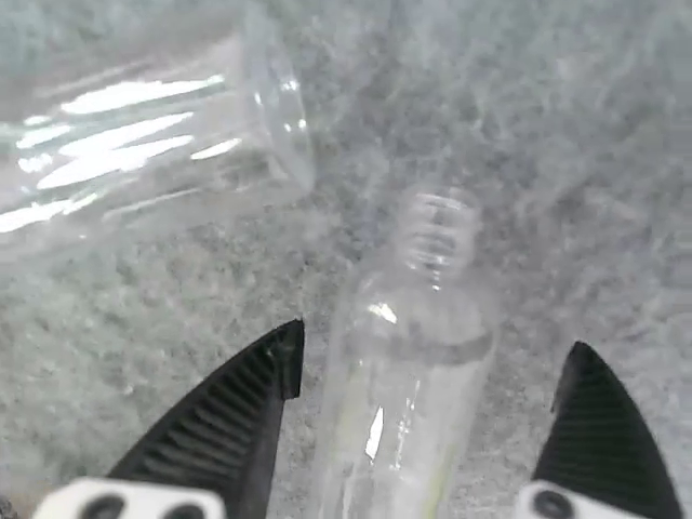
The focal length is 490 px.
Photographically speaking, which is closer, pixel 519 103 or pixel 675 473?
pixel 519 103

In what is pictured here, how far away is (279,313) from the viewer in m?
0.15

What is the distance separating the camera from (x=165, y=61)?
4.88 inches

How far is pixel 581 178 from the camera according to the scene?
130mm

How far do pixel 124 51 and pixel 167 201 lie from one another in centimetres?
4.0

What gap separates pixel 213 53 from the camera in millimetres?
122

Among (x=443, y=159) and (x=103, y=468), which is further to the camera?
(x=103, y=468)

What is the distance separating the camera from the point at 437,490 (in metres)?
0.18

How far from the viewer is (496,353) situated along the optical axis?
0.16 meters

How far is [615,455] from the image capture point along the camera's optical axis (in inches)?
3.31

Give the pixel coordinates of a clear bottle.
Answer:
(402, 433)

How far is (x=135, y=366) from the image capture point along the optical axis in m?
0.17

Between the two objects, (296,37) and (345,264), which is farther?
(345,264)

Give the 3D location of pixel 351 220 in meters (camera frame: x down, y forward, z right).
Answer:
(-0.012, 0.139, -0.001)

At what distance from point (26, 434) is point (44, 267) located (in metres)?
0.08

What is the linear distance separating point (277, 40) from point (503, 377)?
12.2cm

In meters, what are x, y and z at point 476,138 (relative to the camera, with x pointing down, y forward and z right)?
(-0.032, 0.127, 0.031)
